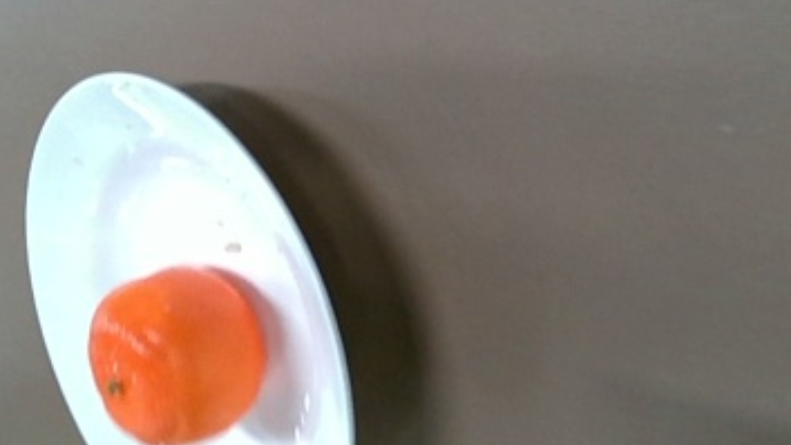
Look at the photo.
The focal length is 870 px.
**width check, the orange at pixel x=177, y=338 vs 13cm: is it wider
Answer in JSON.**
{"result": false}

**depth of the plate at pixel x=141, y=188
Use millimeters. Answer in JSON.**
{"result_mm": 396}

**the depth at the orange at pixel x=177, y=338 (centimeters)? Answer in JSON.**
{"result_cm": 33.2}

